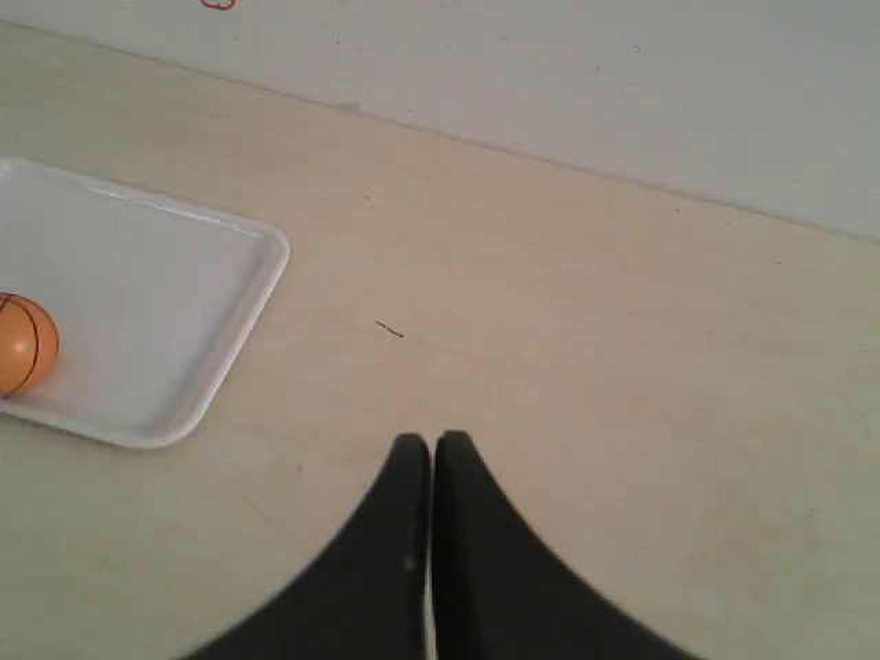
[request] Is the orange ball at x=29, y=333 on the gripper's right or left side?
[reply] left
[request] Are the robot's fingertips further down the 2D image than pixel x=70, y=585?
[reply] no
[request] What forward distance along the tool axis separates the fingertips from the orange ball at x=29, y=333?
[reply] approx. 26.9 cm
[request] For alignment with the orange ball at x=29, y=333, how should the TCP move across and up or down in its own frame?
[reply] left: 23.5 cm; down: 8.4 cm
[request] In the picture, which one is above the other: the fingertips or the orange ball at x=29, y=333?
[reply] the orange ball at x=29, y=333
